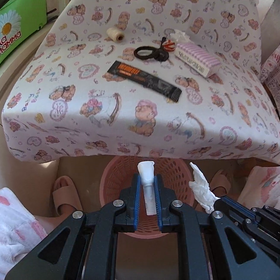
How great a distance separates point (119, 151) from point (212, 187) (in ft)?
1.557

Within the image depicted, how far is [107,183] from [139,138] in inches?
8.51

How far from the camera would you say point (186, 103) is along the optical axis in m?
0.149

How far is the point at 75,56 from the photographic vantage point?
0.172 metres

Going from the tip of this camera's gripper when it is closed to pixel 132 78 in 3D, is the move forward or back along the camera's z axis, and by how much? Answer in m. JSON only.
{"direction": "forward", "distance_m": 0.023}

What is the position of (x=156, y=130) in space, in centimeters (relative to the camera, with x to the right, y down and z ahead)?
(1.8, -1.0, 14.0)

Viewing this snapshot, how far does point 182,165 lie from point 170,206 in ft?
0.922

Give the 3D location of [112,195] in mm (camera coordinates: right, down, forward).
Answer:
(-82, 161, 358)

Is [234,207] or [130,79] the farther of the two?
[130,79]

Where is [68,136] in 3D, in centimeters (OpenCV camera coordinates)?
(-11.9, -0.6, 19.9)

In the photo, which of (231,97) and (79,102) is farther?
(231,97)

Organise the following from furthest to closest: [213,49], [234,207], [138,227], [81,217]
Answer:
[138,227], [213,49], [234,207], [81,217]

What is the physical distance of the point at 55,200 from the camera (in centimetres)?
38.2

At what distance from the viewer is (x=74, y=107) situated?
13.0 centimetres

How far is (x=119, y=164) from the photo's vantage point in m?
0.354

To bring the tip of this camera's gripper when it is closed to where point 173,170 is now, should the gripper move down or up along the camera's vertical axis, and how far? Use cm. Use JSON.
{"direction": "down", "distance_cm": 5.3}

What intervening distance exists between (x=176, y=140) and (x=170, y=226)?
0.105 meters

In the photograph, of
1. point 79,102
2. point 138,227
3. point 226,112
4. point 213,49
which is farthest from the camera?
point 138,227

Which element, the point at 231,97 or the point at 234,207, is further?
the point at 231,97

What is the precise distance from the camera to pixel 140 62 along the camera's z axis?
175mm

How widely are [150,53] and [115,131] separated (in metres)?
0.151

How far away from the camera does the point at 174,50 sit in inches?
7.66

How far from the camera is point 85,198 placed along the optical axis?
462 mm

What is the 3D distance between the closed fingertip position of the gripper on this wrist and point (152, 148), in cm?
5.3

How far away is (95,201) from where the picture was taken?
46.4 centimetres

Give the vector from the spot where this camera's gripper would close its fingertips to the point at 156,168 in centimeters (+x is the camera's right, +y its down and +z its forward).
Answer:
(5.2, 6.1, 31.8)
